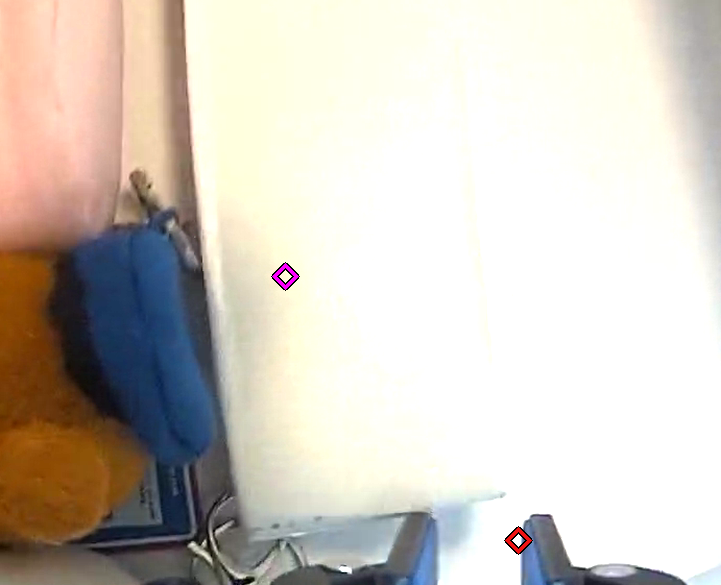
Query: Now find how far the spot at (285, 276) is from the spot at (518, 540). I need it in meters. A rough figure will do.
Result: approximately 0.09 meters
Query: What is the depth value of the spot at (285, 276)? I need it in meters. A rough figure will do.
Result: approximately 0.16 meters
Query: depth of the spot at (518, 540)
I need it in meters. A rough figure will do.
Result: approximately 0.19 meters
